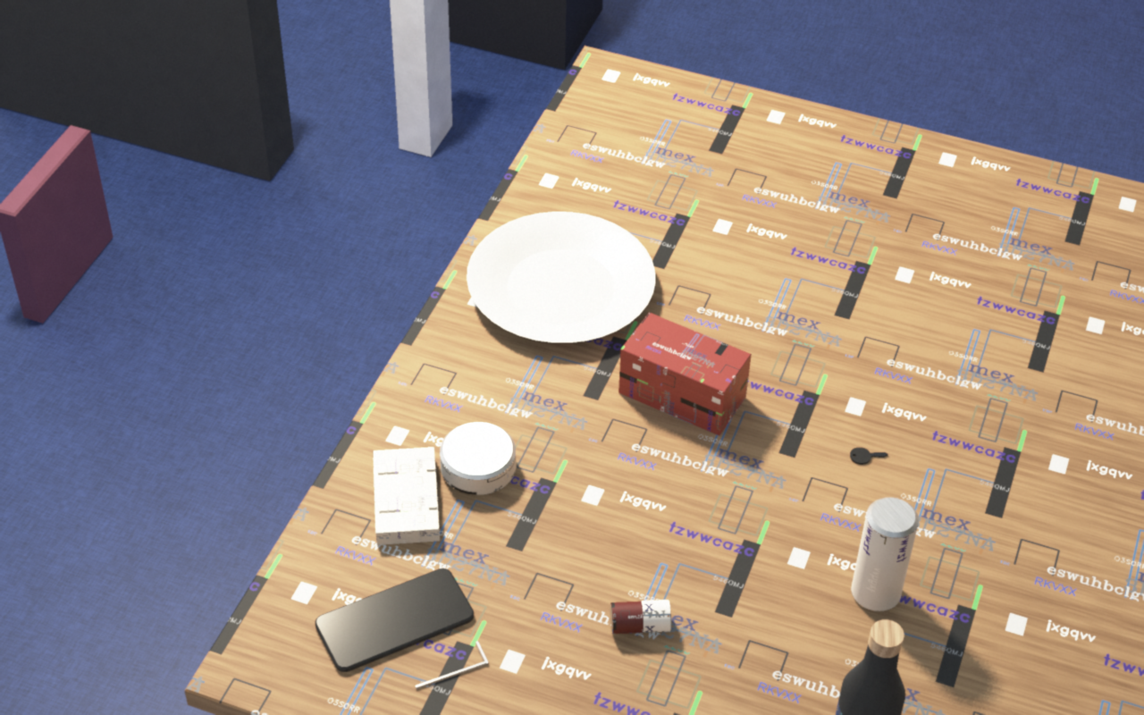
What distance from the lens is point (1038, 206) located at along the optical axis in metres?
2.455

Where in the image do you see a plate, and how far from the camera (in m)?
[560, 277], 2.342 m

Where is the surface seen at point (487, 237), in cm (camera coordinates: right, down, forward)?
(-10.6, -15.1, 236.2)

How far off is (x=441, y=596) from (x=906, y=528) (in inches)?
19.38

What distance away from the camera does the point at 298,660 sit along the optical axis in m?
1.948

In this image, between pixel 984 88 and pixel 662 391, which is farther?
pixel 984 88

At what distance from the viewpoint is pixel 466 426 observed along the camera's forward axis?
2.128 metres

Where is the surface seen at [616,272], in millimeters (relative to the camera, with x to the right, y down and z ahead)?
(55, -106, 2347)

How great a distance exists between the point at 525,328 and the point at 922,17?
90.74 inches

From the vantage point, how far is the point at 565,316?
2295 millimetres

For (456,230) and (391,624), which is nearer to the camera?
(391,624)

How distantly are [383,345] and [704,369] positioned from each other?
1.482 metres

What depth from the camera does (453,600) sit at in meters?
1.994

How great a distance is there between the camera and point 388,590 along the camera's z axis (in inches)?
78.80

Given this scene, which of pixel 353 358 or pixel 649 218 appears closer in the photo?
pixel 649 218

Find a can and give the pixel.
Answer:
(884, 553)

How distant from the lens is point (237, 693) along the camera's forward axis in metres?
1.919

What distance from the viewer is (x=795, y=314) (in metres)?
2.311

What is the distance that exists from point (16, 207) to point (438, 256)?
80.6 cm
